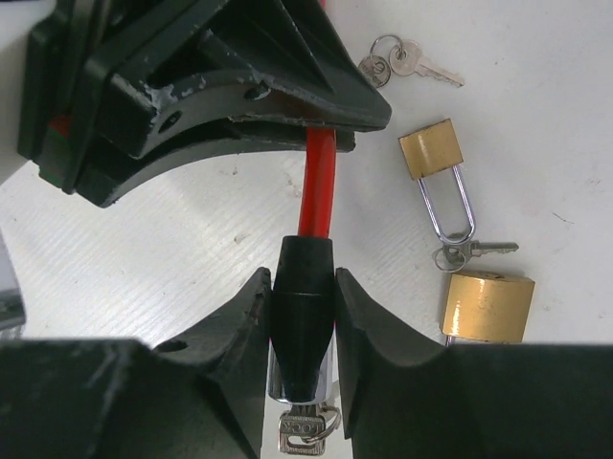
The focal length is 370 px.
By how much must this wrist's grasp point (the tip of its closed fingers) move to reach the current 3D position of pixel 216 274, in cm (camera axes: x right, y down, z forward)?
(-6.0, 1.1, 10.0)

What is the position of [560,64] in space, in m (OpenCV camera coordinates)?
(0.138, -0.092, 0.202)

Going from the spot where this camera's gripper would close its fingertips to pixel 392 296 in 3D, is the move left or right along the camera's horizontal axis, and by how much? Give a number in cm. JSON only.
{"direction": "right", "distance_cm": 5.5}

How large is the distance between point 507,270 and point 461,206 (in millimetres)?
49

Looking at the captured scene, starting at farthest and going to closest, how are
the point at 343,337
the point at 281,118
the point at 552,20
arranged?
the point at 552,20, the point at 281,118, the point at 343,337

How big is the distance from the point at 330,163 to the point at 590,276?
18.4 cm

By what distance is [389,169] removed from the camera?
0.732 ft

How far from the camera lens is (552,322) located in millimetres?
229

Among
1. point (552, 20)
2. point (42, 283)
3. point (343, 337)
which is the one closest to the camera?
point (343, 337)

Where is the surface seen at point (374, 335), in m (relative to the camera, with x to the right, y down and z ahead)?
(0.015, 0.023, 0.081)

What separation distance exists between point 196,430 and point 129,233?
22.6 centimetres

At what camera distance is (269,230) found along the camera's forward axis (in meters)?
0.24

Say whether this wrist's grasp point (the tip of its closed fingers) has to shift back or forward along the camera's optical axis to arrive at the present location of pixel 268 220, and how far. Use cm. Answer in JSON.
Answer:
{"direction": "forward", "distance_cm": 8.9}

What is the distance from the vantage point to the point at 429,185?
22.2cm

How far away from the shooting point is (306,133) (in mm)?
155

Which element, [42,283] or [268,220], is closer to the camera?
[268,220]

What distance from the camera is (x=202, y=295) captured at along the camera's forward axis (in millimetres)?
254

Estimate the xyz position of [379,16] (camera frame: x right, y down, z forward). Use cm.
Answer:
(4.0, -12.1, 20.8)

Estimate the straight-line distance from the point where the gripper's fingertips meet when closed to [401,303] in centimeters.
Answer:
11.2

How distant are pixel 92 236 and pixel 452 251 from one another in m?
0.24

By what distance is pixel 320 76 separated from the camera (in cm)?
13.9

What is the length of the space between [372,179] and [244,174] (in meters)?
0.08

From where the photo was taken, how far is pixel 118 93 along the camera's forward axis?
7.7 centimetres

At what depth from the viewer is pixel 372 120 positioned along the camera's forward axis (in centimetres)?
16.1

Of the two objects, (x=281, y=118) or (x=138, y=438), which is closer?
(x=138, y=438)

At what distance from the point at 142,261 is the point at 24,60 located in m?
0.19
